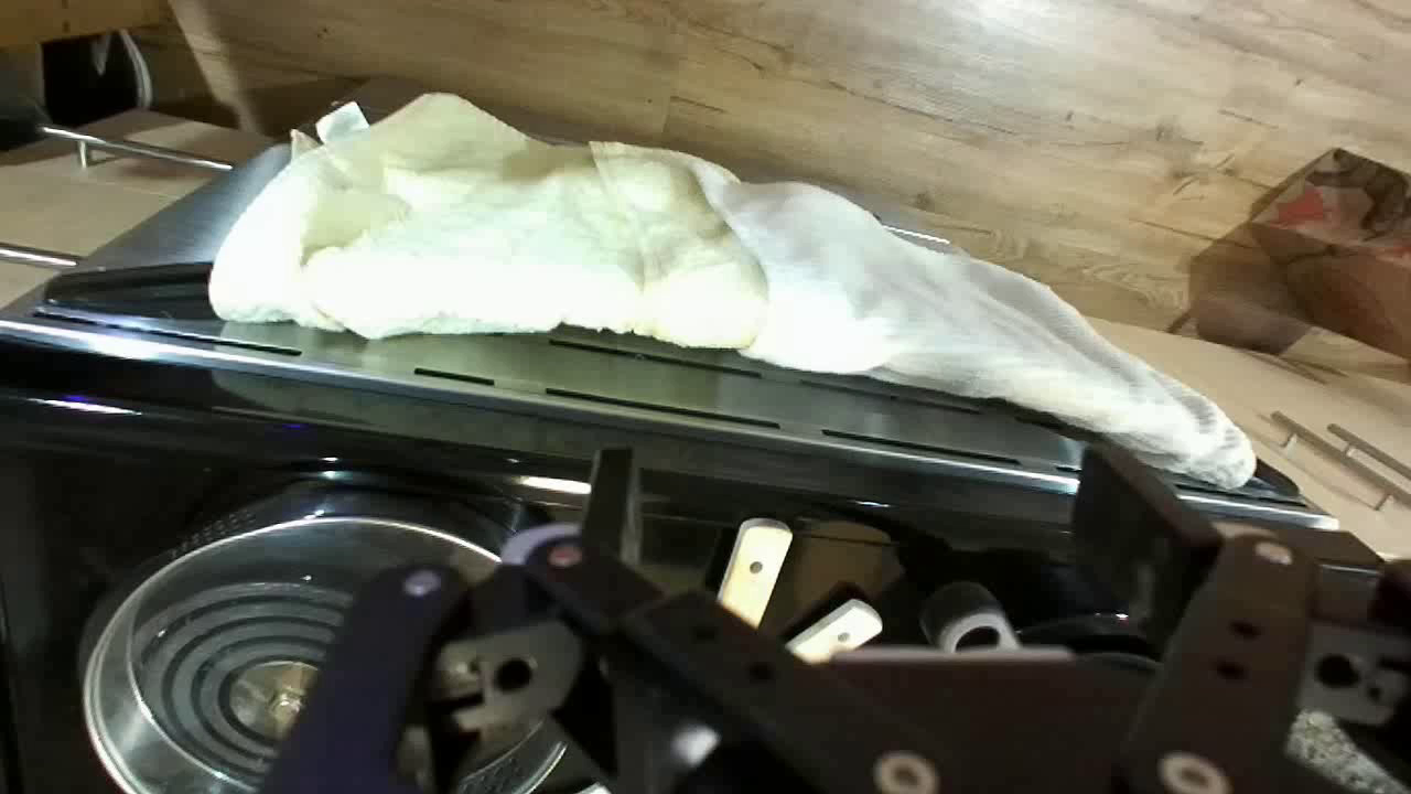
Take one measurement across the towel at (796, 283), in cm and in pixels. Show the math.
Real size ≈ 51.4 cm
Edges: (261, 194), (1097, 334)
Size in pixels = √((1097 - 261)² + (334 - 194)²) = 848 px
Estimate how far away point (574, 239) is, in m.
0.43
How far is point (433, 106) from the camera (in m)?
0.61
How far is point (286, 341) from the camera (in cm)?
38.5
